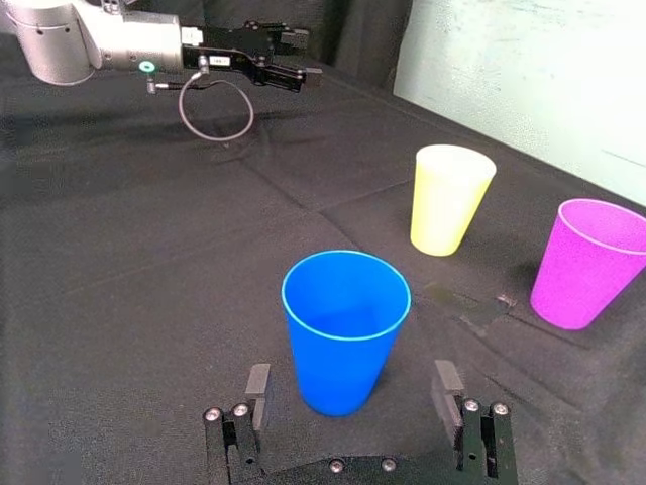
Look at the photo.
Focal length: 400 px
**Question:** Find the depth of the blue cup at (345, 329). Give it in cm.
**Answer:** It's roughly 25 cm from the lens.

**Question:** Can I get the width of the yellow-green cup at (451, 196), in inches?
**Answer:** My estimate is 2 in.

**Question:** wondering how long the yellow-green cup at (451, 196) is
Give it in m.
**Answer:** 0.10 m end to end.

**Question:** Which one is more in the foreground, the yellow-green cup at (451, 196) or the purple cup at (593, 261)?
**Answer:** The purple cup sits closer.

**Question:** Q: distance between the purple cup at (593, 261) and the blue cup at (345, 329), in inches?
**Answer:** 6 in or so.

